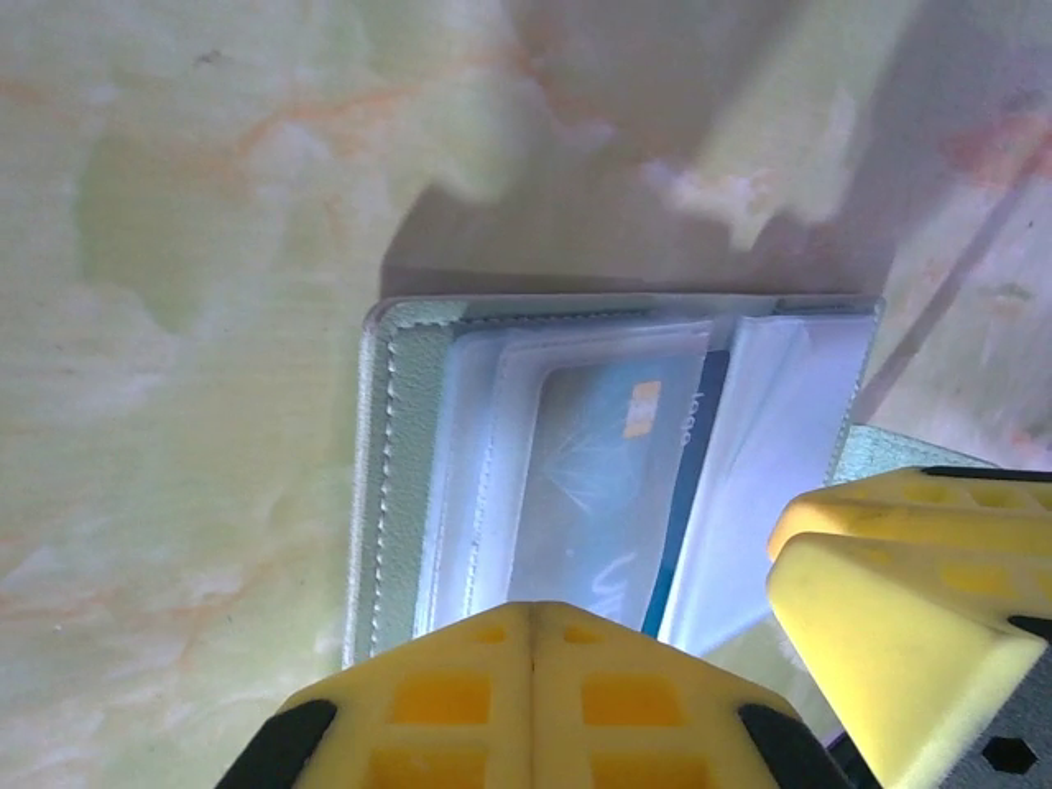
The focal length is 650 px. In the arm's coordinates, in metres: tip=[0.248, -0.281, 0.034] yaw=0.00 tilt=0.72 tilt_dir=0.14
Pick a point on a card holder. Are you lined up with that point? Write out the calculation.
Card holder: at (387, 493)
Spot straight below the gripper: (475, 548)
Error right in the image: about -0.011 m
Error up in the image: about 0.012 m
Image right, in the arm's axes = (cos(yaw), sin(yaw)) = (cos(0.00), sin(0.00)) = (1.000, 0.000)
Image up, in the arm's axes = (-sin(yaw), cos(yaw)) = (0.000, 1.000)
Move = error right * image right + error up * image up = -0.011 * (1.000, 0.000) + 0.012 * (0.000, 1.000) = (-0.011, 0.012) m
Goal = tip + move = (0.248, -0.281) + (-0.011, 0.012) = (0.237, -0.269) m
Length of the move = sqrt((-0.011)^2 + 0.012^2) = 0.016 m
Lined up (within 0.02 m)? 0.016 < 0.02, so yes
